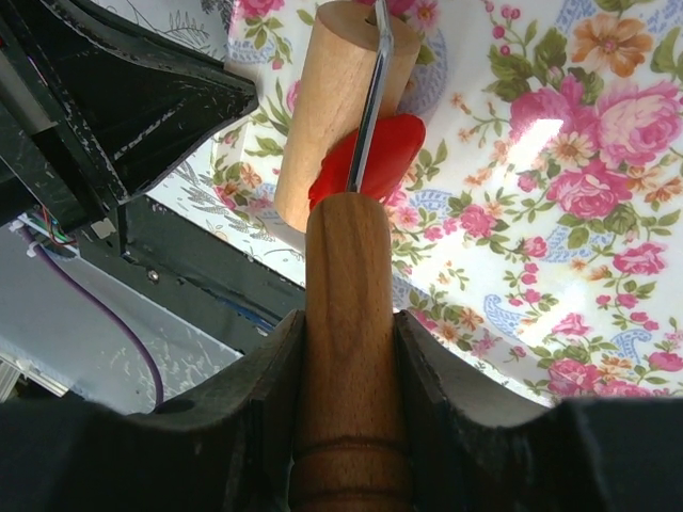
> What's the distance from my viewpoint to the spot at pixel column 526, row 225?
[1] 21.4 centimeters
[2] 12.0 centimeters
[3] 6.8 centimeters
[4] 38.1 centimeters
1
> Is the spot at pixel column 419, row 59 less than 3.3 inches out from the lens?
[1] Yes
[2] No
2
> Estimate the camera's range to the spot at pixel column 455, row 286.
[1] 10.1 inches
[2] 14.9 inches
1
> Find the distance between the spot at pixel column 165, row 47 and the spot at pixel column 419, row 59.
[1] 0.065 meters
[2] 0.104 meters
2
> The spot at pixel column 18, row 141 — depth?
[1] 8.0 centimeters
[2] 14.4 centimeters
2
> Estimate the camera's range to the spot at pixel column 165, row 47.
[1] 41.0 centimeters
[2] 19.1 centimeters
2
